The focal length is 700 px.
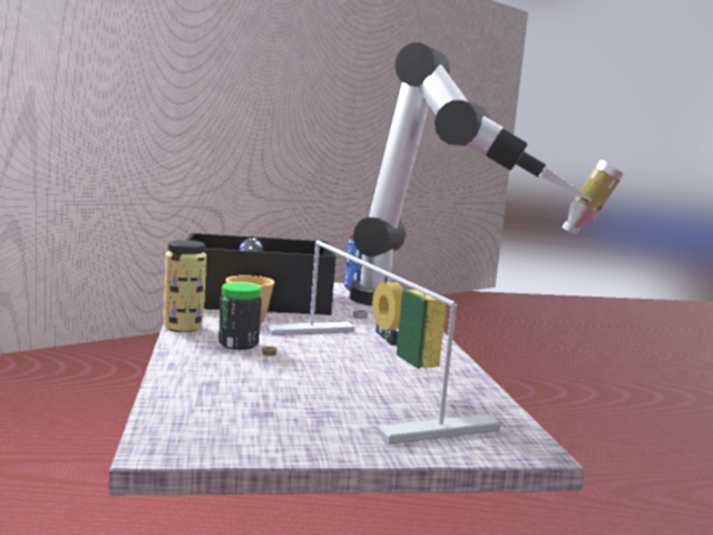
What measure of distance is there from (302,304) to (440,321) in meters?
0.518

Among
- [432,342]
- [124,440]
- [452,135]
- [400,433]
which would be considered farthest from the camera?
[452,135]

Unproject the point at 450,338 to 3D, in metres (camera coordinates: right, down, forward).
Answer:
(0.114, 0.085, 0.844)

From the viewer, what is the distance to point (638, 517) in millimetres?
2554

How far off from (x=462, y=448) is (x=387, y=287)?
0.265 metres

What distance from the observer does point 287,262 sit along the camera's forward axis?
1369 millimetres

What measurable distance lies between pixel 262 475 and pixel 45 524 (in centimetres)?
181.0

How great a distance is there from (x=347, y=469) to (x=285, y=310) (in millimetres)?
658

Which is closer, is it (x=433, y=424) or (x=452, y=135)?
(x=433, y=424)

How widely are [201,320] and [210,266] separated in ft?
0.542

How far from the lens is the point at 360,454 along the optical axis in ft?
2.600

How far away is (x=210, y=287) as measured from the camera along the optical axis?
1358 mm

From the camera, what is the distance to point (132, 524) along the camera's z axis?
224.6 centimetres

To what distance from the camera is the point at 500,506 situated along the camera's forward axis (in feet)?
8.372

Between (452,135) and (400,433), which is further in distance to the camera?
(452,135)

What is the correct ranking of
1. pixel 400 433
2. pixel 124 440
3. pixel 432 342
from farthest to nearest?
pixel 432 342 > pixel 400 433 > pixel 124 440

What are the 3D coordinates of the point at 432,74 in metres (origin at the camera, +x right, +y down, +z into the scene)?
(0.152, -0.384, 1.391)

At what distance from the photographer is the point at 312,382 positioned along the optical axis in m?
1.009

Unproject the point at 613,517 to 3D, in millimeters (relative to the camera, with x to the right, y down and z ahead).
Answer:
(932, 908, 2539)

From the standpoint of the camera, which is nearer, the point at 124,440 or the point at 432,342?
the point at 124,440

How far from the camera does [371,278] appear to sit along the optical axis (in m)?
1.520

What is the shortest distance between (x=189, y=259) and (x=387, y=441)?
519 mm

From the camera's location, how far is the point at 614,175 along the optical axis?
129.0 centimetres
